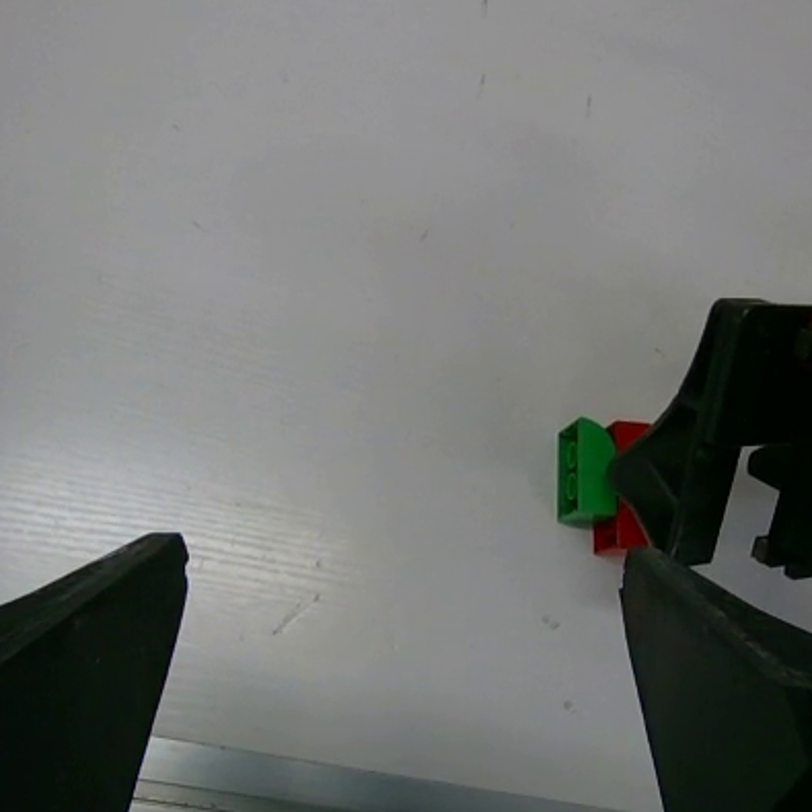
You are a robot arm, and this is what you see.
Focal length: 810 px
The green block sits 25.0cm from the gripper's fingertips.
